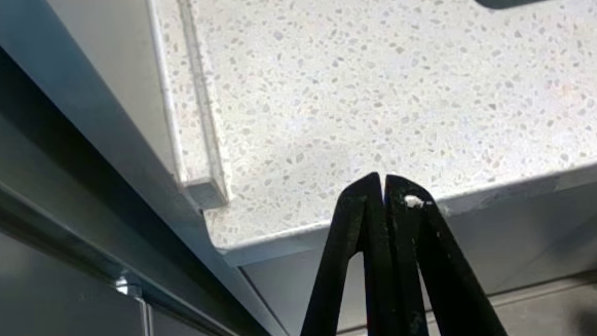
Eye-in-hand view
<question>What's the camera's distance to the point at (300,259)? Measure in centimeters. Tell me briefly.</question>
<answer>The point at (300,259) sits about 40.0 cm away.</answer>
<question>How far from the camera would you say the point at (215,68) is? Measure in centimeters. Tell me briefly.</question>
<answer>Its depth is about 37.4 cm.</answer>
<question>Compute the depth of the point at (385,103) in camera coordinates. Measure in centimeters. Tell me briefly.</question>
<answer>About 36.0 cm from the camera.</answer>
